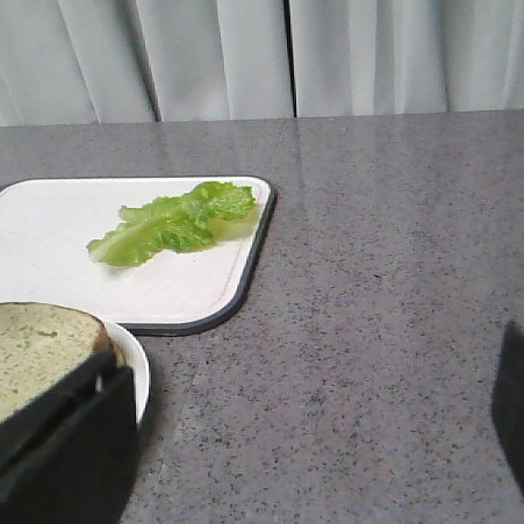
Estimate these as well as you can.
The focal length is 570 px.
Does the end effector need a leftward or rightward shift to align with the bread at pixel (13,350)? left
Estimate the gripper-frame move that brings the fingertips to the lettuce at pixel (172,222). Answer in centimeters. 12.2 left, 10.4 down, 39.3 forward
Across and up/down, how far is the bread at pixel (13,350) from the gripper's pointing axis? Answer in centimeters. 18.6 left, 12.7 down
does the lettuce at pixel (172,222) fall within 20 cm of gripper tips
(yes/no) no
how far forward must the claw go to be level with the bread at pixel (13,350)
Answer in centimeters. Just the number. 21.6
